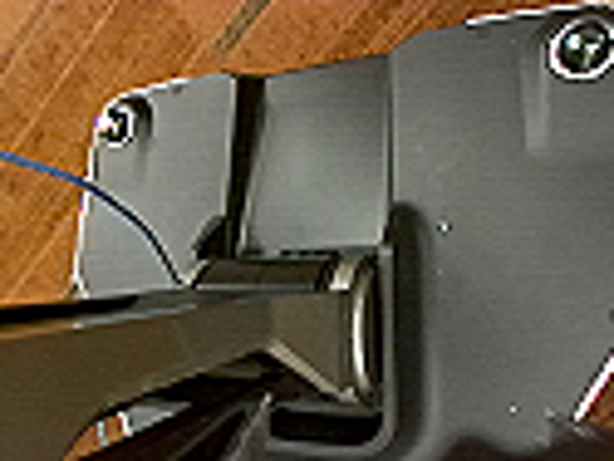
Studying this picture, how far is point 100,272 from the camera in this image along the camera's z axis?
58.1cm

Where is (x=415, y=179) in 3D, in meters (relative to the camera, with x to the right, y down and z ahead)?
(0.105, -0.050, 0.424)

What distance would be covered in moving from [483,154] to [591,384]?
8.53 inches

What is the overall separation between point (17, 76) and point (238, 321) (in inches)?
40.45

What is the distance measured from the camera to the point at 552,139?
381 mm

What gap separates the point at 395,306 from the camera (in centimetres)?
39.5

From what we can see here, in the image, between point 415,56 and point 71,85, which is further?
point 71,85

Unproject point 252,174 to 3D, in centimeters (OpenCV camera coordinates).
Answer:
(-6.4, -6.8, 54.0)

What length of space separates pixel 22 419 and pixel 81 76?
0.960 metres

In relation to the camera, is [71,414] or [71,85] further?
[71,85]

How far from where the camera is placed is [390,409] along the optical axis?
37.1cm

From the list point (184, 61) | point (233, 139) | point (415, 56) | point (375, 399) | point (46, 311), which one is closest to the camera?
point (46, 311)

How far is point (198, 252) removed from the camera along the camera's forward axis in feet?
1.664

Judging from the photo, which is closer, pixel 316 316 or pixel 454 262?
pixel 316 316

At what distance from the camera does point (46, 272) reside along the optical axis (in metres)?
1.008

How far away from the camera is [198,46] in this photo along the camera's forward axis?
84.6 centimetres

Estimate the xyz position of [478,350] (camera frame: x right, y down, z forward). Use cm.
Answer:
(14.9, 10.5, 37.4)

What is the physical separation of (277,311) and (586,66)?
343 millimetres

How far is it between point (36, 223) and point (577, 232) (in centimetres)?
102.7

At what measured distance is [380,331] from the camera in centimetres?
37.5

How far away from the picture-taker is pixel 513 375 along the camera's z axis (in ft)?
1.191

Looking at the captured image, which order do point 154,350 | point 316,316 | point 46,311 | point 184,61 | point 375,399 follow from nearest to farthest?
point 154,350, point 46,311, point 316,316, point 375,399, point 184,61

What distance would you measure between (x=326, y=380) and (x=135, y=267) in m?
0.332
